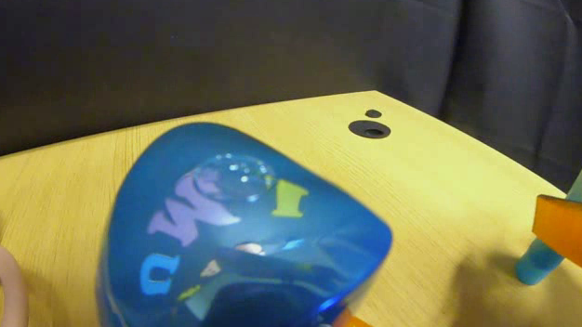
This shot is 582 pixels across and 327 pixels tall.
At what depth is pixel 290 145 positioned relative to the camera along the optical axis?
31.5cm

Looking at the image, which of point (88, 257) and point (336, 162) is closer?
point (88, 257)

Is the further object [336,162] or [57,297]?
[336,162]

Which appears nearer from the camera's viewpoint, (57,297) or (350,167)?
(57,297)

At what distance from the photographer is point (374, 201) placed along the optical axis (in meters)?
0.238

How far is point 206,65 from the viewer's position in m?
0.327

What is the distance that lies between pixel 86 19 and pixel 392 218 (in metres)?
0.356

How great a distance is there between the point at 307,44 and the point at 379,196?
25.1 cm

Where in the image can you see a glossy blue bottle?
[231,259]

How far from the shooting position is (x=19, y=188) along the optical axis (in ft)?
0.716

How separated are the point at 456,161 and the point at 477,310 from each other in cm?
20.3

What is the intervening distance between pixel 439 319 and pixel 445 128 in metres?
0.309

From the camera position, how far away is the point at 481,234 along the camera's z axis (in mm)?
200

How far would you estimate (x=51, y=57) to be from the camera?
221 millimetres

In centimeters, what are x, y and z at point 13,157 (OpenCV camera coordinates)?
(-36.4, -1.0, 26.6)

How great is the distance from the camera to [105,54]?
25.6 centimetres

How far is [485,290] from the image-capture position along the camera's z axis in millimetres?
152

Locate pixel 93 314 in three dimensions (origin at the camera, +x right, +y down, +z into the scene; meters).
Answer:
(-0.113, 0.102, 0.125)
